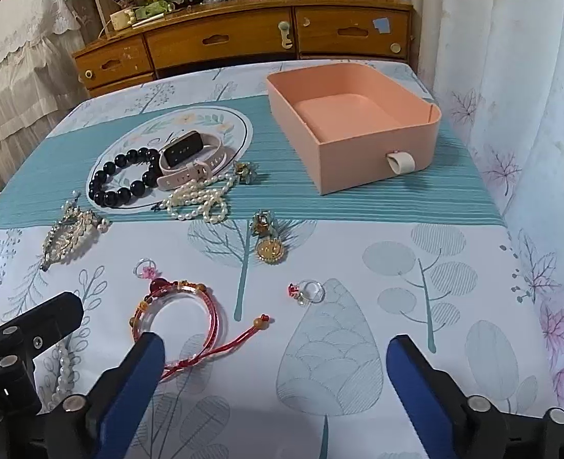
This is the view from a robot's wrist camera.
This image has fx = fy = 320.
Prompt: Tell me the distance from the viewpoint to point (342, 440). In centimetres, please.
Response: roughly 13.3 cm

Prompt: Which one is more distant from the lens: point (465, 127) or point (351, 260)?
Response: point (465, 127)

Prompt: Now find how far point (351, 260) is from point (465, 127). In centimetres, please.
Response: roughly 60.2 cm

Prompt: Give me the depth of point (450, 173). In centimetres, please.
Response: roughly 26.0 cm

